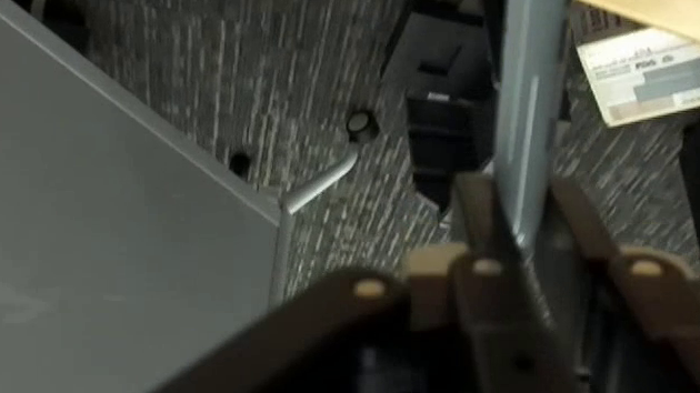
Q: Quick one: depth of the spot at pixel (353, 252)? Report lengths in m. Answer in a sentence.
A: It's roughly 2.48 meters from the lens.
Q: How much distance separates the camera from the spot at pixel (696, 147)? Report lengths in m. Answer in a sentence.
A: I'd say 1.91 meters.
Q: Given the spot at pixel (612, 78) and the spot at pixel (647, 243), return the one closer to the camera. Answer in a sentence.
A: The spot at pixel (612, 78) is closest.
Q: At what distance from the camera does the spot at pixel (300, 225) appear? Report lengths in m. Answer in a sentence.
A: The camera is 2.37 meters from the spot at pixel (300, 225).
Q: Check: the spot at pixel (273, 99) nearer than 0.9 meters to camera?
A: no
